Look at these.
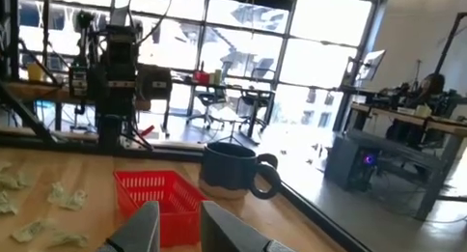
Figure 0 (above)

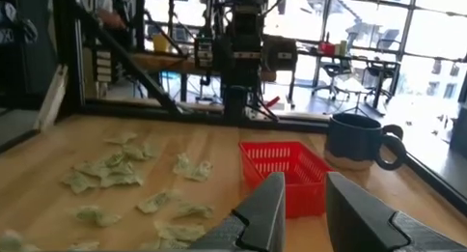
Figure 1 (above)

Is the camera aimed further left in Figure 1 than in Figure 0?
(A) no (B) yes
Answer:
(B) yes
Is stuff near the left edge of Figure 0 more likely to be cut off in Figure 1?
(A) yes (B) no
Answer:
(B) no
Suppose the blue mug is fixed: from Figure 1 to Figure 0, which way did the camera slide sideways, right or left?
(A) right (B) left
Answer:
(A) right
